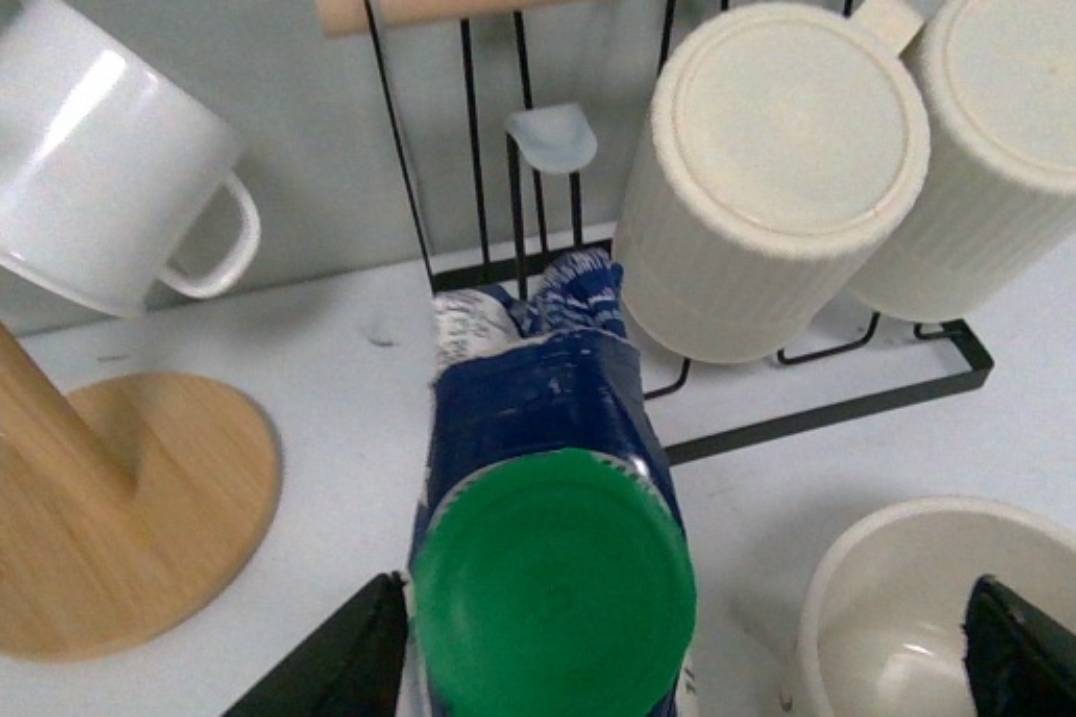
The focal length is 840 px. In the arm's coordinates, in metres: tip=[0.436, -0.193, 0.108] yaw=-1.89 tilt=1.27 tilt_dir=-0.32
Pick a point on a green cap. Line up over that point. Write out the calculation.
Green cap: pixel (553, 645)
Spot straight below the gripper: (667, 582)
Gap right in the picture ≈ -0.013 m
Gap up in the picture ≈ -0.015 m
Picture right, in the arm's axes = (cos(yaw), sin(yaw)) = (cos(-1.89), sin(-1.89)) = (-0.314, -0.949)
Picture up, in the arm's axes = (-sin(yaw), cos(yaw)) = (0.949, -0.314)
Move = gap right × picture right + gap up × picture up = -0.013 × (-0.314, -0.949) + (-0.015) × (0.949, -0.314) = (-0.010, 0.017) m
Goal = tip + move = (0.436, -0.193) + (-0.010, 0.017) = (0.426, -0.176) m
Distance to move = √((-0.010)² + 0.017²) = 0.01972 m
Already lined up (within 0.02 m)? 0.01972 < 0.02, so yes
